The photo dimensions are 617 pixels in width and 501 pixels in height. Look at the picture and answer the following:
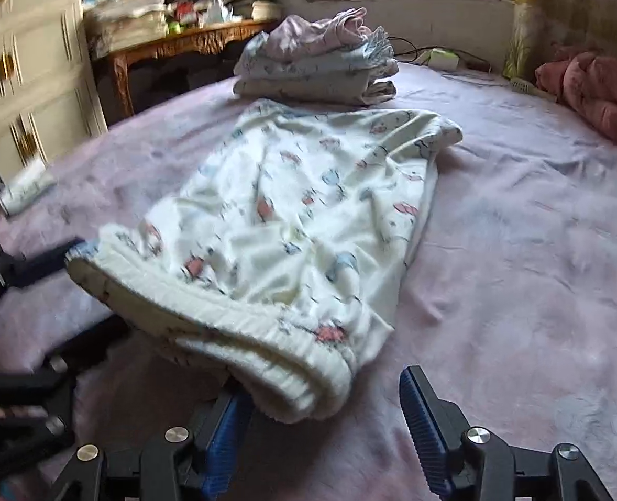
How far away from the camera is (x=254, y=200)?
0.24 m

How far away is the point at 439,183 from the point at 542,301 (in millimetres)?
155

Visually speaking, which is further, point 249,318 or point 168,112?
point 168,112

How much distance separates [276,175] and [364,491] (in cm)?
24.3

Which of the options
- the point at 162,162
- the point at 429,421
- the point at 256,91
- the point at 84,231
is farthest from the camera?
the point at 256,91

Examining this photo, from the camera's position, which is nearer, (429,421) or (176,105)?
(429,421)

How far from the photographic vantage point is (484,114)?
0.50 meters

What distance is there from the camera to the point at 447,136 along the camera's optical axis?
0.30m

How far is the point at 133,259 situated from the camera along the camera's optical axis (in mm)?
128

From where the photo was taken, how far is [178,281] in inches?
4.86

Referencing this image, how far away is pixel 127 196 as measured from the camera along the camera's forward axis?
29.8 centimetres

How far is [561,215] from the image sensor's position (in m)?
0.25

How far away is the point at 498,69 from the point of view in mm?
935

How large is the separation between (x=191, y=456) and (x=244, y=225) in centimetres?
15.9

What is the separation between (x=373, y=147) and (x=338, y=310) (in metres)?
0.22

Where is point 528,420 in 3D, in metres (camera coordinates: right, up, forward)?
(0.103, -0.077, 0.109)

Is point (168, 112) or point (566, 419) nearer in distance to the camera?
point (566, 419)

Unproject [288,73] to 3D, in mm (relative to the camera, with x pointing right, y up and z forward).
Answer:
(-39, 320, 517)

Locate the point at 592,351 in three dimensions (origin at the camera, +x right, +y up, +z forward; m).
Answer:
(0.172, -0.055, 0.132)

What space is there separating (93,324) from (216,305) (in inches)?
2.78

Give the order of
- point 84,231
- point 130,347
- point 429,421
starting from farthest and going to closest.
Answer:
point 84,231 → point 130,347 → point 429,421

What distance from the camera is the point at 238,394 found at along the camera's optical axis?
0.09m

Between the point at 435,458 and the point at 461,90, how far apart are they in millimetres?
819
